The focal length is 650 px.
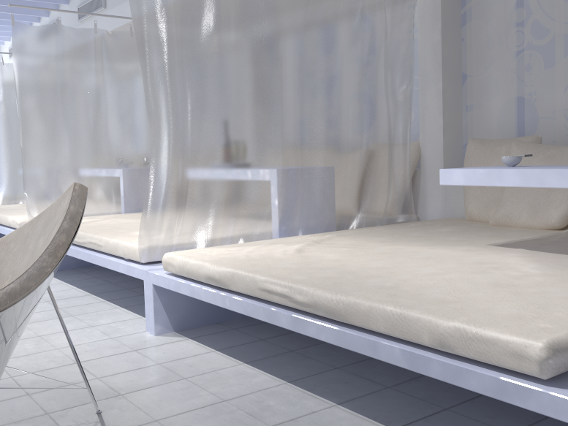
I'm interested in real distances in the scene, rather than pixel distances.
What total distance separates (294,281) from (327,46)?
1868 millimetres

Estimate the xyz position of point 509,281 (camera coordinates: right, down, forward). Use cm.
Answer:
(70, 21, 201)

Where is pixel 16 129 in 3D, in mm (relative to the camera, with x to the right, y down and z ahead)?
(-2817, -879, 6886)

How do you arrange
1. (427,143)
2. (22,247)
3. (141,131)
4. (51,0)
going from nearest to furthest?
(22,247), (427,143), (141,131), (51,0)

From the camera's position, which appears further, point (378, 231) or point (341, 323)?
point (378, 231)

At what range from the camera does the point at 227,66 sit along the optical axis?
10.7 ft

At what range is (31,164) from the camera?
489 cm

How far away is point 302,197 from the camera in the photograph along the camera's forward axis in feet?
12.0

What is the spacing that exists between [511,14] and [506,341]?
2959mm

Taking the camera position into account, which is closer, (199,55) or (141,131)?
(199,55)

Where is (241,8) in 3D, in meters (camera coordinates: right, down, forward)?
(-0.22, -1.06, 3.33)

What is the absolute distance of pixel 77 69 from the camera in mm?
5053

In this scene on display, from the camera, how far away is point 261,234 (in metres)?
3.43

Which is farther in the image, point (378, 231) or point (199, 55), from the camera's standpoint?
point (378, 231)

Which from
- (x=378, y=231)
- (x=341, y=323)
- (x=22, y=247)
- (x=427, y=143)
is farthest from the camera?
(x=427, y=143)

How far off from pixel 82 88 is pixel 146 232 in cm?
242

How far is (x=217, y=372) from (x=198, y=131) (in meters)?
1.24

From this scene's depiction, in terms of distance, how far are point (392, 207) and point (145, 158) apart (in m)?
2.30

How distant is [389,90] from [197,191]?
1.50 metres

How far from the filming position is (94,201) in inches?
204

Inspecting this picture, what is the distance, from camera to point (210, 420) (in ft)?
6.77

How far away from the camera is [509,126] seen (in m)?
3.96

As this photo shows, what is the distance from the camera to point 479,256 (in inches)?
98.1
